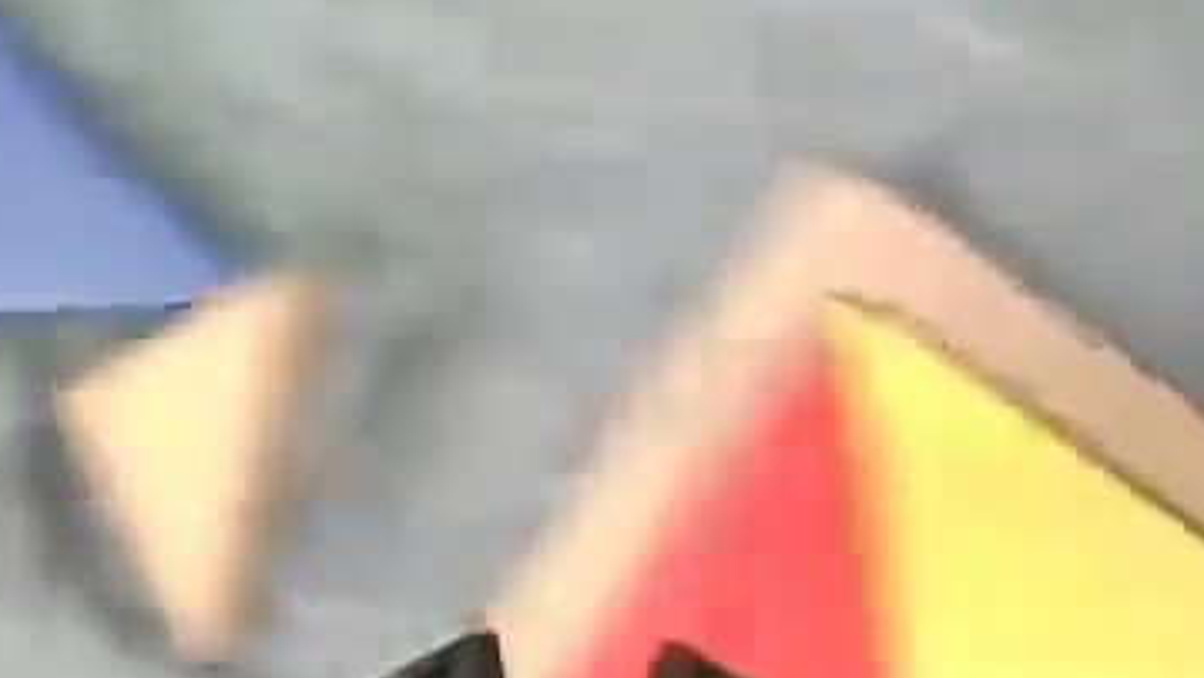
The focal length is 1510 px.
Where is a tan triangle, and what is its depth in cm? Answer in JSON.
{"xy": [179, 427], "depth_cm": 16.3}
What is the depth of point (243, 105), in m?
0.163
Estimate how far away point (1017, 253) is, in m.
0.165
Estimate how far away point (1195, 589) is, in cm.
16.2
